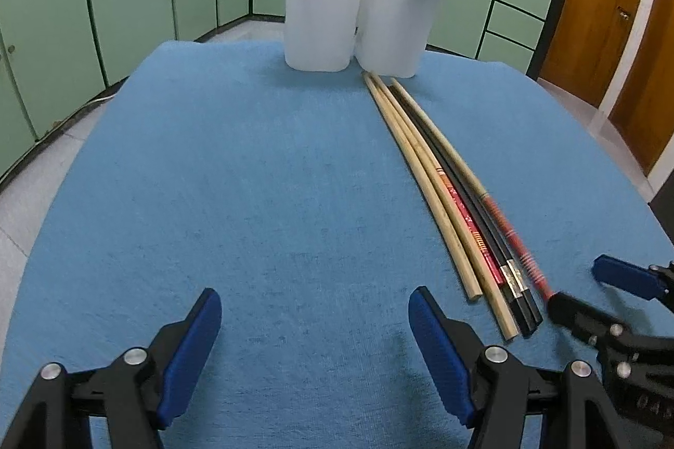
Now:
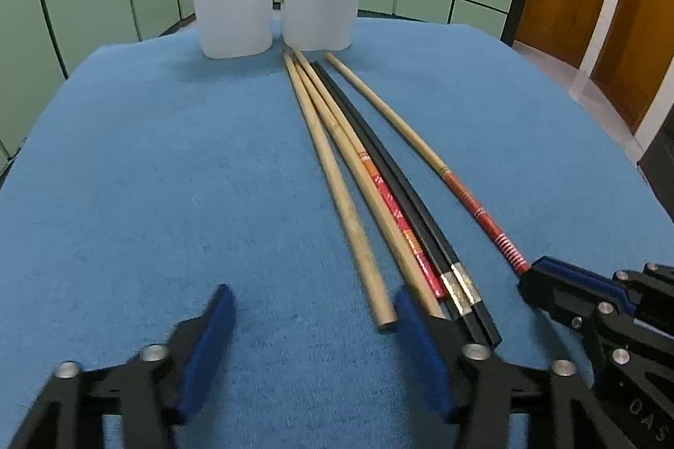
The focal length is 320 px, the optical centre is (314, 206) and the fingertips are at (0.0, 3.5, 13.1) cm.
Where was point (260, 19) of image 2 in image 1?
[343, 41]
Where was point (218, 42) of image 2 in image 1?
[303, 56]
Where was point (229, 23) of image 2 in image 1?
[316, 40]
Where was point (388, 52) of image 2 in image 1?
[446, 85]
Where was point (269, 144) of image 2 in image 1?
[347, 155]
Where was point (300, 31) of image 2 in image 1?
[374, 56]
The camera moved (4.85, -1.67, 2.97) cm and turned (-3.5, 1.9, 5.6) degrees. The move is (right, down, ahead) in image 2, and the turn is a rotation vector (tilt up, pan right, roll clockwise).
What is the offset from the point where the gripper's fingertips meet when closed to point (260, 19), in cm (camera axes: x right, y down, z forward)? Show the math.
Same point in image 1: (343, 41)
Lens distortion: too large to triangulate
Depth by eye ≈ 23.4 cm
Right of the camera ≈ -4.6 cm
Down from the camera ≈ -15.9 cm
From the fingertips = (right, down, depth) - fingertips = (-4.6, -15.9, 23.4) - (0.0, 3.5, 13.1) = (-4.6, -19.4, 10.3) cm
Would closing now pinch that exact spot? no
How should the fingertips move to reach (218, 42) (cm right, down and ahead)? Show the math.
Same point in image 1: (303, 56)
Lens distortion: too large to triangulate
Depth by eye ≈ 24.4 cm
Right of the camera ≈ -8.4 cm
Down from the camera ≈ -14.4 cm
From the fingertips = (right, down, depth) - fingertips = (-8.4, -14.4, 24.4) - (0.0, 3.5, 13.1) = (-8.4, -17.9, 11.3) cm
Would closing now pinch that exact spot? no
